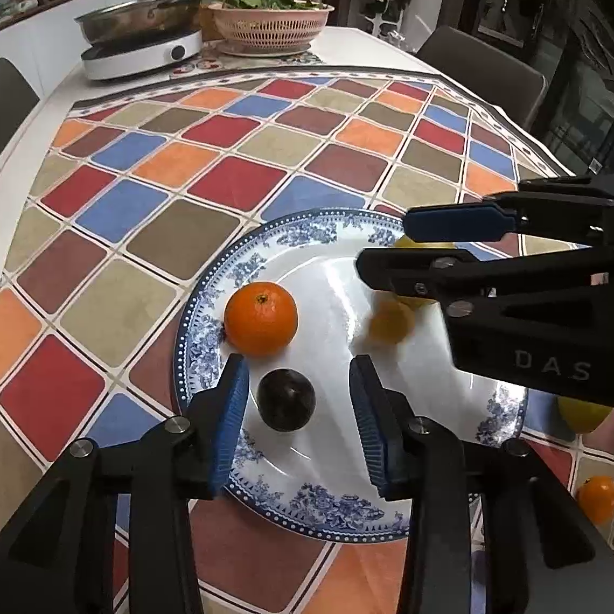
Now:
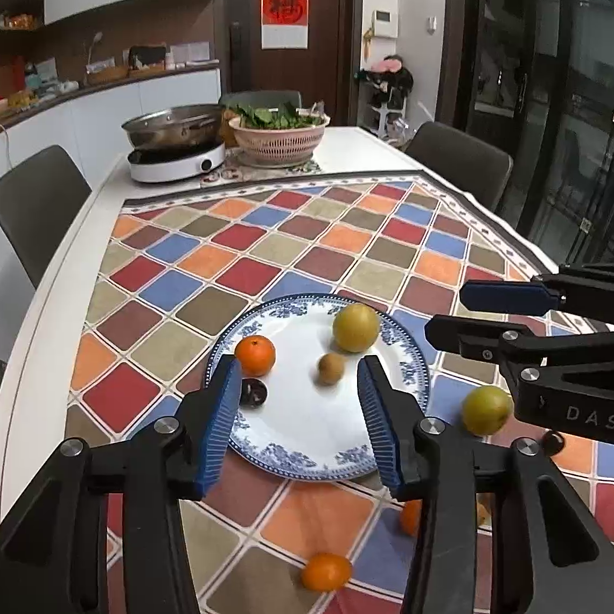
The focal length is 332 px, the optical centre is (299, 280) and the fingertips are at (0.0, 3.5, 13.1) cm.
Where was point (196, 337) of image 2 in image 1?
[159, 284]
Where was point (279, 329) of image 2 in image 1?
[296, 266]
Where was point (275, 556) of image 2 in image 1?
out of view
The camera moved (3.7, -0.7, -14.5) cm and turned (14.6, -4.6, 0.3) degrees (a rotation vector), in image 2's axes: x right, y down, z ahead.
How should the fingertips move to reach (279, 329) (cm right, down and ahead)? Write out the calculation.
Match in image 1: (296, 266)
Lens distortion: small
Corrected for the turn = (296, 266) rotated by (-14.6, 4.6, -0.3) degrees = (323, 352)
Parallax in x = 323 - 279 = 44 px
Pixels from centre = 323 - 299 = 24 px
Depth = (focal length × move right - pixels from centre × move ahead) / parallax = (332 × 3.7 - 24 × (-14.5)) / 44 = (1228.4 - (-348)) / 44 = 1576.4 / 44 = 35.8 cm
Right of the camera = (x - centre x) × depth / focal length = (279 - 299) × 35.8 / 332 = -2.2 cm
Down from the camera = (y - centre y) × depth / focal length = (329 - 280) × 35.8 / 332 = 5.3 cm
Offset = (right, down, depth) - fingertips = (-2.2, 5.3, 35.8) - (0.0, 3.5, 13.1) = (-2.2, 1.8, 22.7) cm
Is that point where the fingertips would close? no
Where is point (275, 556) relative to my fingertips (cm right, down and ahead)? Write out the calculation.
Match in image 1: out of view, so can't triangulate
Estimated depth ≈ 18.4 cm
Right of the camera ≈ -1.8 cm
Down from the camera ≈ 20.6 cm
Offset = (right, down, depth) - fingertips = (-1.8, 20.6, 18.4) - (0.0, 3.5, 13.1) = (-1.8, 17.1, 5.3) cm
Is that point where the fingertips would close? no
